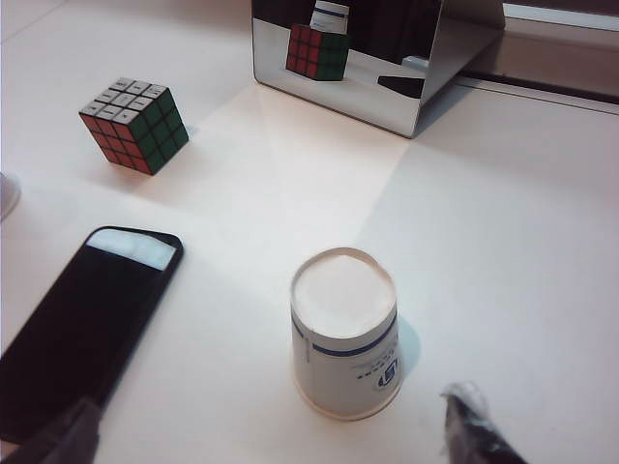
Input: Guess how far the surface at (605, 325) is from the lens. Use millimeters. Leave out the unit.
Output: 282
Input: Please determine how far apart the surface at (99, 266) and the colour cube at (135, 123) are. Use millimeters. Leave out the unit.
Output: 123
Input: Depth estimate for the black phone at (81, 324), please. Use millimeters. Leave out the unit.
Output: 303
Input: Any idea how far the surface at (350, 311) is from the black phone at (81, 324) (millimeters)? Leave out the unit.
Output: 201
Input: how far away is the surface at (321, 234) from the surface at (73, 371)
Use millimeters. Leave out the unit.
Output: 193
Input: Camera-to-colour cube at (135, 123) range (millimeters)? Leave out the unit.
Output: 368
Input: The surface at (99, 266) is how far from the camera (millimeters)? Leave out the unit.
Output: 333
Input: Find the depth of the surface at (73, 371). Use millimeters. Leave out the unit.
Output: 281
